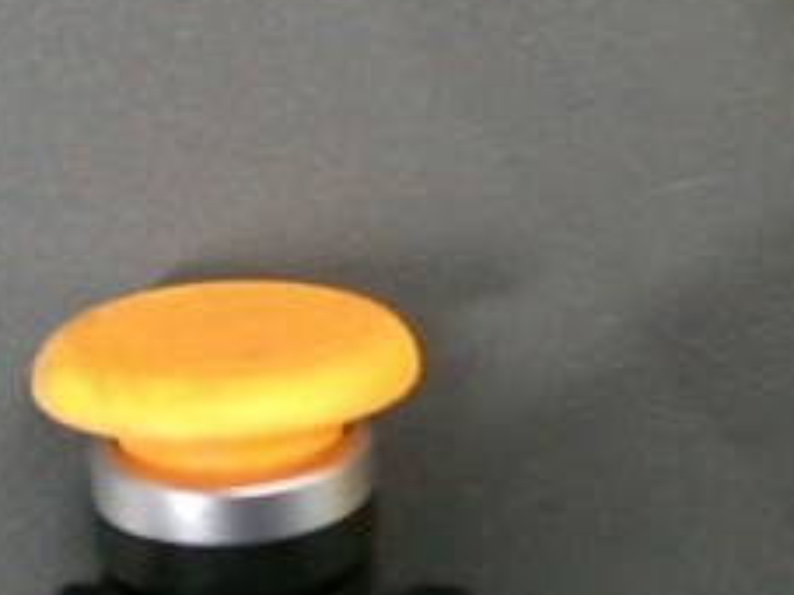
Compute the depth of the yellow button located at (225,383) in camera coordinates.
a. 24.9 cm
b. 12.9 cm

b

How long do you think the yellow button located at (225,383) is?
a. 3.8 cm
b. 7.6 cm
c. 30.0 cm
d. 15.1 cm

a

